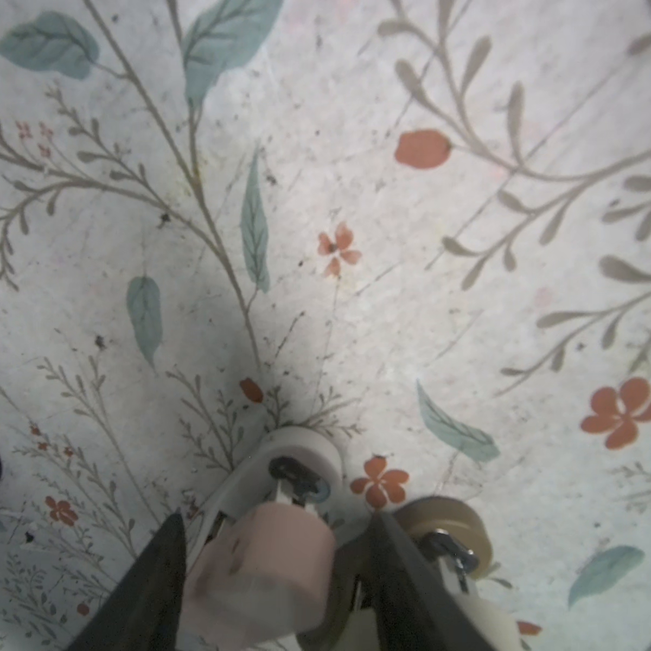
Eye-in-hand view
The depth at the pale pinkish block at x=261, y=563 is 8 cm.
